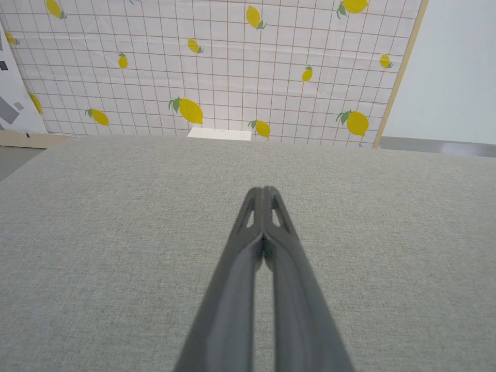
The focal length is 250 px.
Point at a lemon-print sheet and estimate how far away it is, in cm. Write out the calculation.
Pixel: (276, 68)
Endpoints: (21, 73), (398, 73)
Size in the image = 398 - 21 = 377 px
Real size ≈ 127.9 cm
Depth = focal length * real size / size in the image = 250 * 127.9 / 377 = 84.8 cm
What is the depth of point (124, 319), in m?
0.178
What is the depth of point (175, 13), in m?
0.739
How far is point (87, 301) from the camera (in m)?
0.186
